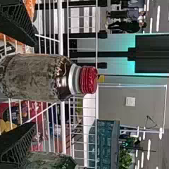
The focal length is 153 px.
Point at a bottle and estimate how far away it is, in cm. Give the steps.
Pixel: (35, 77)
Endpoints: (45, 101), (48, 54)
Apparent size = √((48 − 45)² + (101 − 54)²) = 47 px
Real size ≈ 6.1 cm
Distance = focal length × real size ÷ apparent size = 153 × 6.1 ÷ 47 = 19.9 cm
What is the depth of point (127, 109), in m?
2.086
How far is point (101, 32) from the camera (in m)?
1.552
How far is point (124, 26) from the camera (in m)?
6.687
